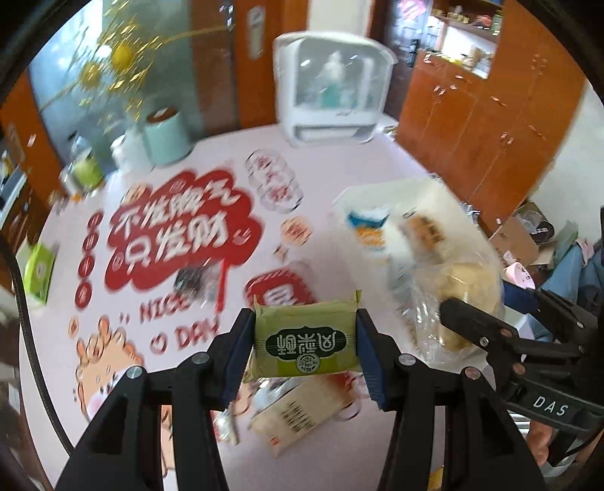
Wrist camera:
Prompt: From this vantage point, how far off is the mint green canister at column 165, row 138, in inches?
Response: 17.0 in.

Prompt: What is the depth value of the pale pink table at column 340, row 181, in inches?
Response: 18.8 in.

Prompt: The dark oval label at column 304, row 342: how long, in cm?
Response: 3.9 cm.

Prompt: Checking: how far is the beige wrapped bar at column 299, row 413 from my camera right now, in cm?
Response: 23.1 cm.

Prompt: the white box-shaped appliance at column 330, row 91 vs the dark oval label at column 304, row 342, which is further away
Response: The white box-shaped appliance.

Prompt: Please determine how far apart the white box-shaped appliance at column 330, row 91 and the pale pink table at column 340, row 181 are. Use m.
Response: 0.233 m.

